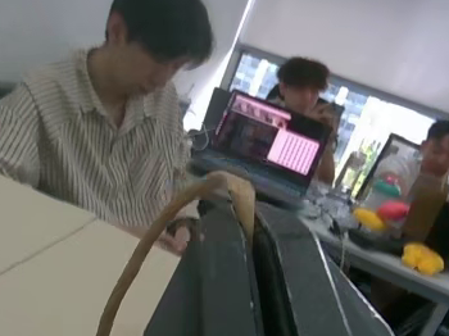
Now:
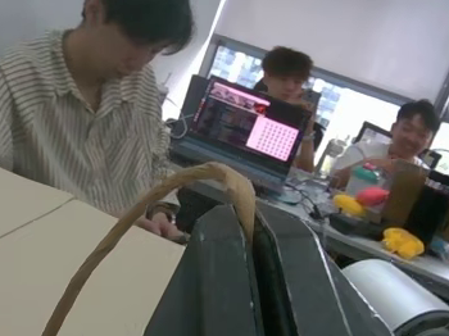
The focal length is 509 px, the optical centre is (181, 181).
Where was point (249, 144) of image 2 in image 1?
[270, 157]
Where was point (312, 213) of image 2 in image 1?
[331, 228]
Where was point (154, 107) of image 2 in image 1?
[176, 122]
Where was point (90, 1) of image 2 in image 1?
[112, 22]
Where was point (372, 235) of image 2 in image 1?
[392, 251]
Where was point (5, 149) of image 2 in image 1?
[33, 165]
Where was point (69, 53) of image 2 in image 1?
[94, 71]
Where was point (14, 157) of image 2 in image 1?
[41, 172]
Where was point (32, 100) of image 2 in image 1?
[59, 119]
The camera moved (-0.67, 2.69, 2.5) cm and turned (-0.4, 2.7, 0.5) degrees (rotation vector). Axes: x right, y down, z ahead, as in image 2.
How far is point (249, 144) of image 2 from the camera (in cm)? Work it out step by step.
Same point in image 1: (270, 157)
Lens distortion: small
Corrected for the turn = (270, 157) rotated by (0.4, -2.7, -0.5) degrees = (245, 153)
Disparity in y = 153 - 144 = 9 px, too small to triangulate
Depth ≈ 151.5 cm
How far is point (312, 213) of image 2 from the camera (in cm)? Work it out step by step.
Same point in image 1: (331, 228)
Lens distortion: small
Corrected for the turn = (331, 228) rotated by (0.4, -2.7, -0.5) degrees = (306, 223)
Disparity in y = 223 - 213 = 10 px
Pixels from centre = 223 - 181 = 42 px
Depth = (focal length * move down - pixels from centre * move ahead) / disparity = (509 * 2.69 - 42 * 2.5) / 10 = (1369.21 - 105) / 10 = 1264.21 / 10 = 126.4 cm
